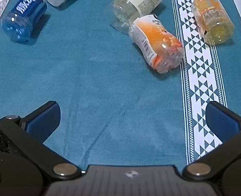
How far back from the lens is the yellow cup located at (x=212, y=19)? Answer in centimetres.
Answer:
33.8
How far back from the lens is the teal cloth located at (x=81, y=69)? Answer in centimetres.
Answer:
37.7
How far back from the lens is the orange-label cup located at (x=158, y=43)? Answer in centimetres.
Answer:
32.0
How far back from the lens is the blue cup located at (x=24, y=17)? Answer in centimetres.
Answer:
37.1
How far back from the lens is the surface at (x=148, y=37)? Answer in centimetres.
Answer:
33.1
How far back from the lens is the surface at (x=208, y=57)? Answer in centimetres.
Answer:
36.9
